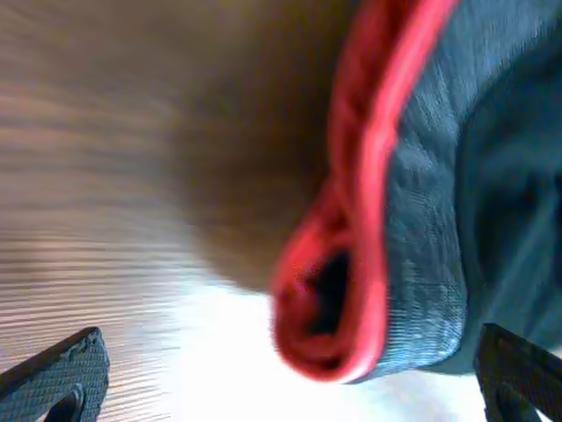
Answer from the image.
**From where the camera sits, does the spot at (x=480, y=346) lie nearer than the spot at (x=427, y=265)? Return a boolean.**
True

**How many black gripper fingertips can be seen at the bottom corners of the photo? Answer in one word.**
Two

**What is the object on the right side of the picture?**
It is a piece of dark fabric with a bright red edge.

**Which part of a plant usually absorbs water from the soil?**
The roots

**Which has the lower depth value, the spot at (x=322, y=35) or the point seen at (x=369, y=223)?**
The point seen at (x=369, y=223).

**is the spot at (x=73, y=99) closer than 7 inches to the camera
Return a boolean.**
True

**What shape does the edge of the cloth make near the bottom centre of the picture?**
A curved, open loop

